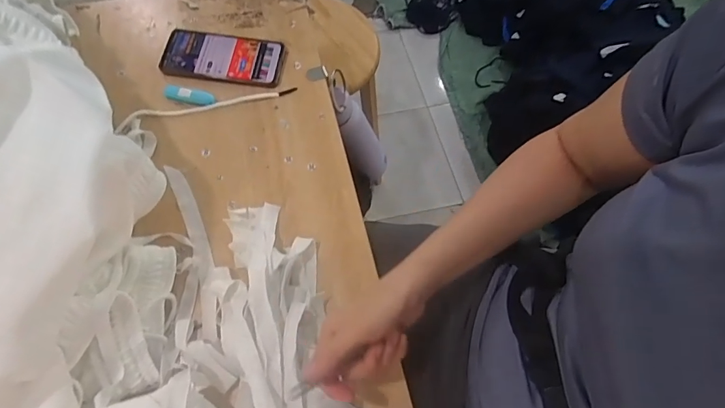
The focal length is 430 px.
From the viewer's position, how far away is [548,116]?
1.21 meters

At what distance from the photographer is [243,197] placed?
1.706 feet

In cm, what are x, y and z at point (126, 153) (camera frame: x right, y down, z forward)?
(-22.9, -4.9, 40.3)

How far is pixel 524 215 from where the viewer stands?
395 mm

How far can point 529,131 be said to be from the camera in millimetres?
1240

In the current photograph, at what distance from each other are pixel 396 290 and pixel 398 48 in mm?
1444

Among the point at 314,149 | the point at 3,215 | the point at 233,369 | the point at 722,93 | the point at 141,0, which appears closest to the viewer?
the point at 722,93

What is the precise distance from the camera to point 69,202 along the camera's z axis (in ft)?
1.07

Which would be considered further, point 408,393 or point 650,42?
point 650,42

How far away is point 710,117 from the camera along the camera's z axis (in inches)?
8.60

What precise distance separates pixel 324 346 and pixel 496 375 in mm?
147

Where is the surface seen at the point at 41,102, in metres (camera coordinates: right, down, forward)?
(-0.269, -0.085, 0.345)

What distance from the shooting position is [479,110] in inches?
59.85

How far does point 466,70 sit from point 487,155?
14.22 inches

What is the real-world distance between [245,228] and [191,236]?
0.07m

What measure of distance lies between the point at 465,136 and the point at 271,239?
3.708 ft

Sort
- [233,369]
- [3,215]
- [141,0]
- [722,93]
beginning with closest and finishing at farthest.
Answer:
1. [722,93]
2. [3,215]
3. [233,369]
4. [141,0]

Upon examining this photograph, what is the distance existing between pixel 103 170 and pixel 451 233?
311mm

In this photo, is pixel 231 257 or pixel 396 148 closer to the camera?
pixel 231 257

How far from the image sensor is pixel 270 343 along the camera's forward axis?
398mm

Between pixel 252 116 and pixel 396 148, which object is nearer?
pixel 252 116

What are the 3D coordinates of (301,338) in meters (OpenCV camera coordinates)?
(-0.063, 0.137, 0.431)

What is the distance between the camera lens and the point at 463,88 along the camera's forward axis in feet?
5.12
